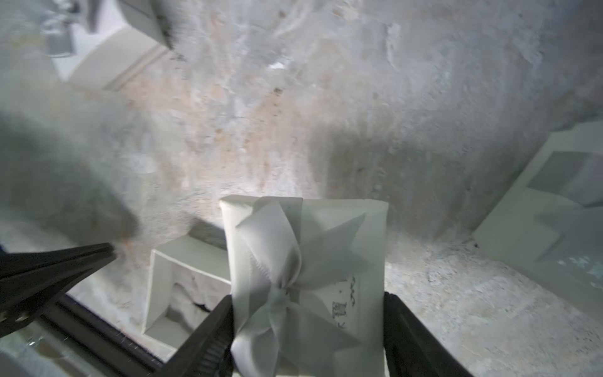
<question>How far is the lid seen at (307, 247) from the point at (395, 136)? Use mm.</question>
<answer>105</answer>
<question>Depth reading at the point at (241, 128)? Use mm.</question>
<answer>169</answer>
<question>Which of the point at (181, 93) or the lid seen at (307, 247) is the shorter distance from the camera?</question>
<answer>lid seen at (307, 247)</answer>
<question>Need to know the nearer one: the point at (92, 183) or the point at (395, 136).</question>
<answer>point at (395, 136)</answer>
